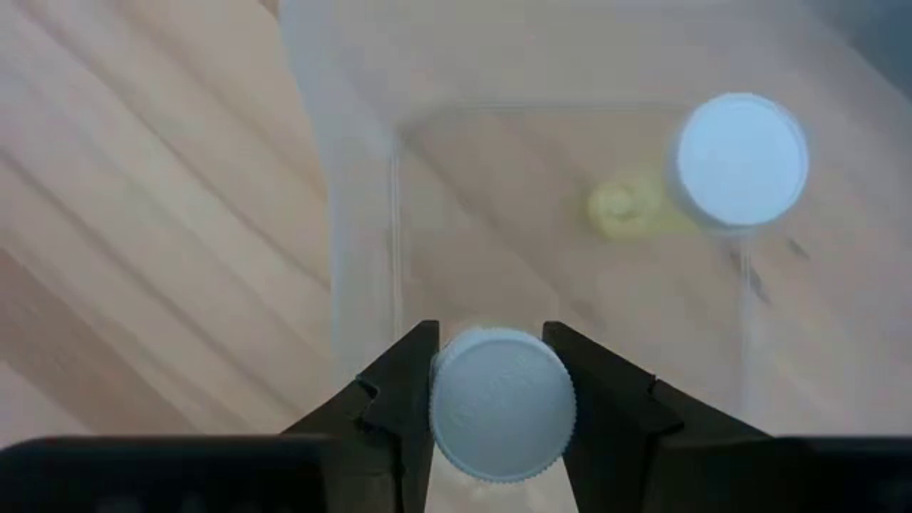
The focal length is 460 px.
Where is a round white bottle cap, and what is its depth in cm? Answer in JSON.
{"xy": [502, 392], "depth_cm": 8.3}
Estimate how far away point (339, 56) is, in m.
0.16
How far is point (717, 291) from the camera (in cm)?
15.7
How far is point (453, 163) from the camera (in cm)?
15.6
